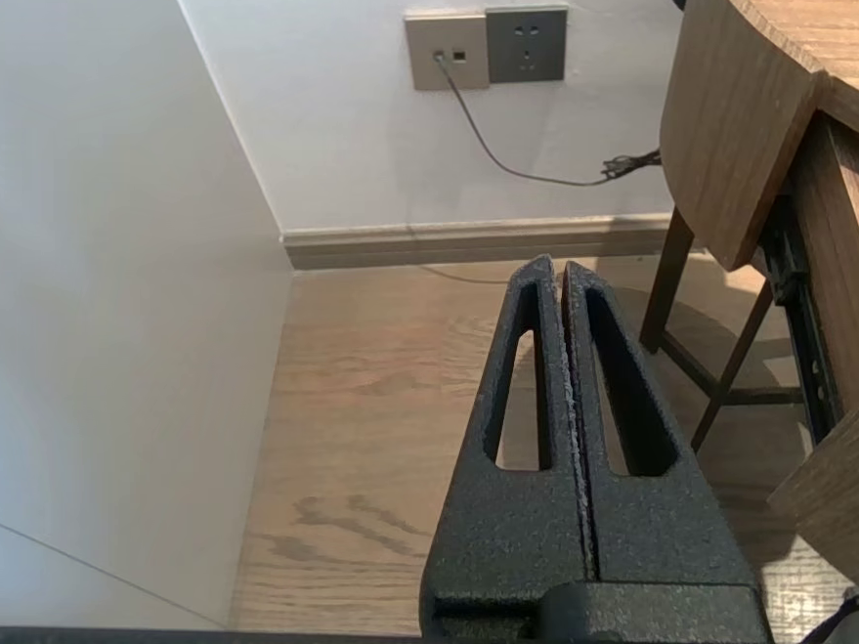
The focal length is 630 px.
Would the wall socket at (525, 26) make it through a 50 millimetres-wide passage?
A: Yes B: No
B
